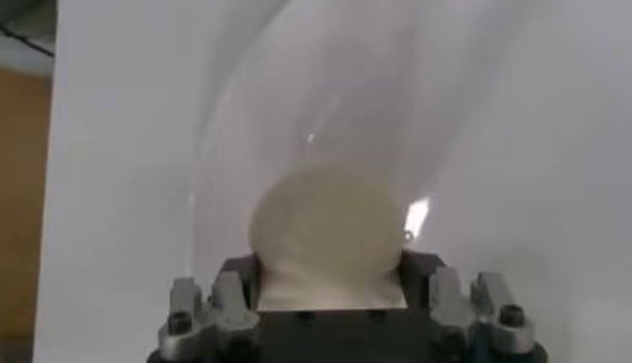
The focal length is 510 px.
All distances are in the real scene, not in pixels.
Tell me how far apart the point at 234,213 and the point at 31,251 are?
1031 mm

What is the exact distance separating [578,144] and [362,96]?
11.4 centimetres

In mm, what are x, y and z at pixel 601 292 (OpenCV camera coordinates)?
(149, 58, 266)

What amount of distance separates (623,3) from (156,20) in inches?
9.39

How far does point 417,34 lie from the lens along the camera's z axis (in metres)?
0.256

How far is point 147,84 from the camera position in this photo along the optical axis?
0.918ft

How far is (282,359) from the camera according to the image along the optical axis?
14.9 cm

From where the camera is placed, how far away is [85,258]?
29.2 cm

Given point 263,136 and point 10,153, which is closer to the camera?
point 263,136

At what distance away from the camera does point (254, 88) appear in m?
0.253

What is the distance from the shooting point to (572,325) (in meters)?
0.269

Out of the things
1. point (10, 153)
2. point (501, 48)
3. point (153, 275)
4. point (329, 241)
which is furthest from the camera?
point (10, 153)

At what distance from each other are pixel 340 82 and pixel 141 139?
115mm

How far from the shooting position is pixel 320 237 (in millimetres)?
231

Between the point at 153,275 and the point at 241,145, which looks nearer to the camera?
the point at 241,145

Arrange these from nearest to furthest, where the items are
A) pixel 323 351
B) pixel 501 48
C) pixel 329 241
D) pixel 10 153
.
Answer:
pixel 323 351
pixel 329 241
pixel 501 48
pixel 10 153

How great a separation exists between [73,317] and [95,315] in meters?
0.013

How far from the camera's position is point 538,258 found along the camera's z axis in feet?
0.877

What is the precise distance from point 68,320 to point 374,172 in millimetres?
195

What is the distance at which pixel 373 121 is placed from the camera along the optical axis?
0.266 metres

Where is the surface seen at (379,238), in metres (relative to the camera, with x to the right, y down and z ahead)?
(0.029, 0.026, 0.233)

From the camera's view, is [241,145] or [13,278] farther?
[13,278]

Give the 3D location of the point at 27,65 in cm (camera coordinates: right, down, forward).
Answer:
(-49.6, -19.9, 86.3)
